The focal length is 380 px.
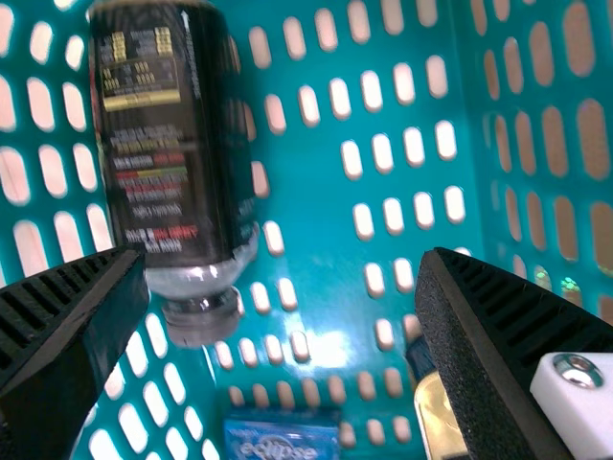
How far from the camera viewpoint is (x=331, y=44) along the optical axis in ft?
0.675

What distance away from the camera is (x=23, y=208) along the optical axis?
153 millimetres

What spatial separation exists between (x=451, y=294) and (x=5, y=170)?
0.172m

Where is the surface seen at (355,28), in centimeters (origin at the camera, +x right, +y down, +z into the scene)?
(2.7, -10.7, 20.3)

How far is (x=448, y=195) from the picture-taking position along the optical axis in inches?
8.54

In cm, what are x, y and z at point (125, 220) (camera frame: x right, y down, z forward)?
(-8.2, -0.1, 16.9)

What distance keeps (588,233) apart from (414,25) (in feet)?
0.448

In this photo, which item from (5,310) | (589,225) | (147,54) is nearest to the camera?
(5,310)

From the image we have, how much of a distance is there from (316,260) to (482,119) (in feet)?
0.398

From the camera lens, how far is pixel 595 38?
0.114 metres

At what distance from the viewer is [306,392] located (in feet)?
0.833

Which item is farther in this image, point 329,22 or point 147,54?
point 329,22

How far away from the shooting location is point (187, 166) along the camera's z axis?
163 mm

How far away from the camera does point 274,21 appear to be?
206 millimetres

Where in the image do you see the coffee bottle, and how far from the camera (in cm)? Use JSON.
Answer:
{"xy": [158, 145], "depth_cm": 16.0}

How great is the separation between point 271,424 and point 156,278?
132 mm

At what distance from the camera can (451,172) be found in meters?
0.214

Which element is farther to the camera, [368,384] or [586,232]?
[368,384]
